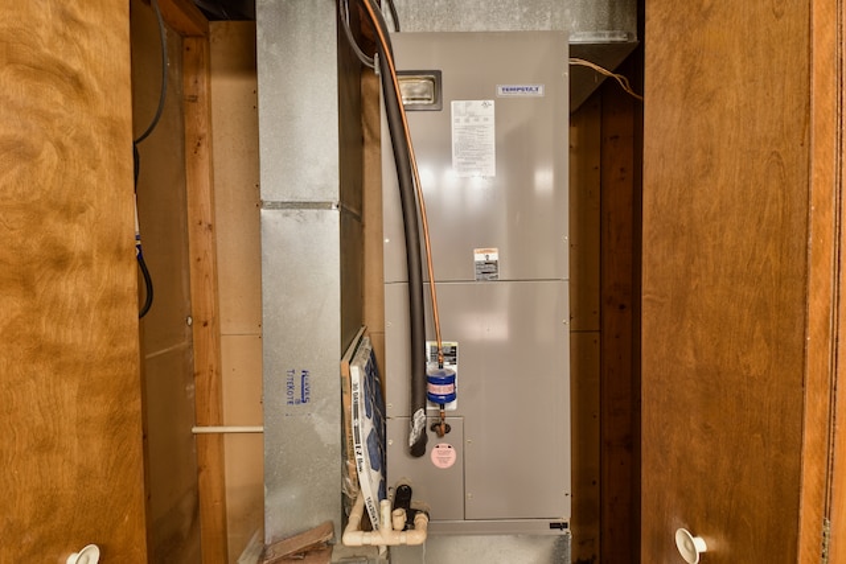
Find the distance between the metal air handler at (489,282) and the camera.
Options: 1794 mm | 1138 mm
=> 1138 mm
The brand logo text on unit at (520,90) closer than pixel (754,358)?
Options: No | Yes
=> No
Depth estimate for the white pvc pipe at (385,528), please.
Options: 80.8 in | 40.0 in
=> 40.0 in
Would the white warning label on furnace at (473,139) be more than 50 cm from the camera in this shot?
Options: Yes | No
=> Yes
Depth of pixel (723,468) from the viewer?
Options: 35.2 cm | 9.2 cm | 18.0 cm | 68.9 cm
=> 68.9 cm
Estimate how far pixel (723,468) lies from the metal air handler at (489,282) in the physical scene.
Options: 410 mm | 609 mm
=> 609 mm
